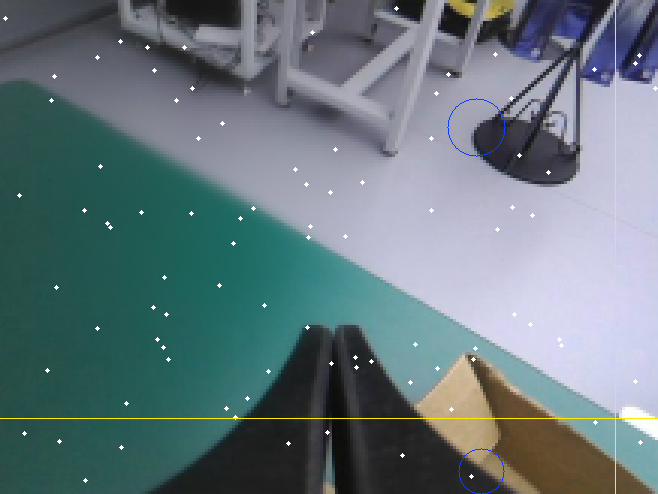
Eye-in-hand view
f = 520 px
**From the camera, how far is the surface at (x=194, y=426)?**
About 21.9 in.

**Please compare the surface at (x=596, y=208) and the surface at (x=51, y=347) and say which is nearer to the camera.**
The surface at (x=51, y=347).

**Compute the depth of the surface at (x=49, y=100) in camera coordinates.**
About 34.6 in.

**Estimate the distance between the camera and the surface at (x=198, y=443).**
About 21.5 in.

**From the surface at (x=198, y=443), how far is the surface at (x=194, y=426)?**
About 0.7 in.

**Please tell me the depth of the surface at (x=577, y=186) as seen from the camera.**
About 87.5 in.

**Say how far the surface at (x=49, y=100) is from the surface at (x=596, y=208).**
About 78.9 in.

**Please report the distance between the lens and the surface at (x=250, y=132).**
About 83.7 in.

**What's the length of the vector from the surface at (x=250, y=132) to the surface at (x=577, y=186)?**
About 54.4 in.

